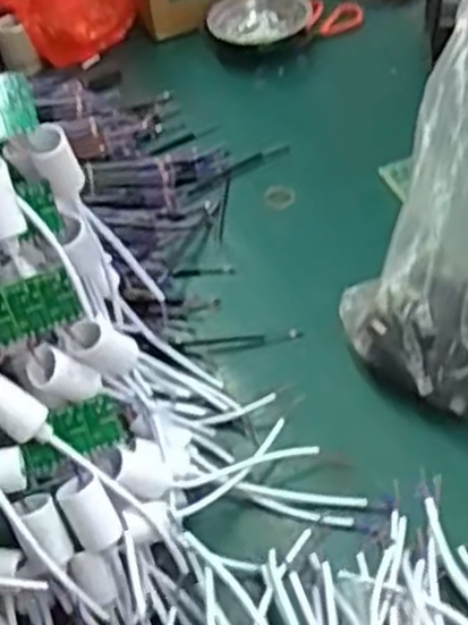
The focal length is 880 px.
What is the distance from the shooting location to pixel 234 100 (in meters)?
1.090

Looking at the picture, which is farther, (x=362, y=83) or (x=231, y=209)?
(x=362, y=83)

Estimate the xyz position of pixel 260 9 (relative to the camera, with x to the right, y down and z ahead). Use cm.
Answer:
(3.5, -40.5, 120.1)

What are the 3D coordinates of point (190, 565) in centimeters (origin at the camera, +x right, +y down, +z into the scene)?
(-2.9, 17.2, 58.9)

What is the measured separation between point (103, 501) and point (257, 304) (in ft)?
1.020

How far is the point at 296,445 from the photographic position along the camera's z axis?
69.2 cm

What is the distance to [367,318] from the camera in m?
0.736

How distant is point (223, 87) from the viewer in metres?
1.109

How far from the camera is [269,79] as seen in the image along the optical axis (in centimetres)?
111.8

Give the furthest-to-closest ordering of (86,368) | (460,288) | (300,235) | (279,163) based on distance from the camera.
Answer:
(279,163), (300,235), (460,288), (86,368)

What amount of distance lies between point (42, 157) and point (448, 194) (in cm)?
33.3

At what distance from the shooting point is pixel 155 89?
111.6cm

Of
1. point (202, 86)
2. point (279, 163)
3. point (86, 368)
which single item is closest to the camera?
point (86, 368)

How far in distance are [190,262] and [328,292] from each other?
152 mm

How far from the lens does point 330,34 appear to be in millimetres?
1174

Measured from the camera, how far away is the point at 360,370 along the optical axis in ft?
2.488

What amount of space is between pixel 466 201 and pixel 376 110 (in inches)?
13.04

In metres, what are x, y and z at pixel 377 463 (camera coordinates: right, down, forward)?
(0.113, 0.118, 0.684)

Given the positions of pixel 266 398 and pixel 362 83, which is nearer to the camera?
pixel 266 398

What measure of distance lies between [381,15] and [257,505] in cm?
76.7

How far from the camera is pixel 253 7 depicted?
120.5 cm

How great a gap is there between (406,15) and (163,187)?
1.532 ft

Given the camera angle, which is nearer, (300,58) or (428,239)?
(428,239)
